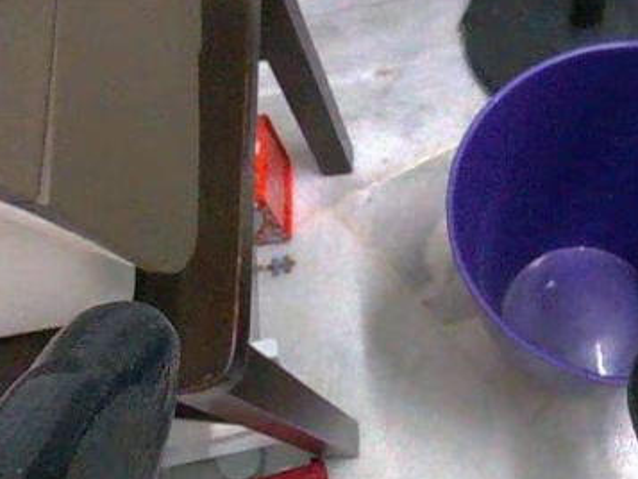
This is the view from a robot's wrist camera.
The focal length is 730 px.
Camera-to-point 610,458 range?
71.3 cm

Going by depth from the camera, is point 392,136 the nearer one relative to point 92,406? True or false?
false

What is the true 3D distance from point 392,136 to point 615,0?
32.1 cm

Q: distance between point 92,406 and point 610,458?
74.7 cm

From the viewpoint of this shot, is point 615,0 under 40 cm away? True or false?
false

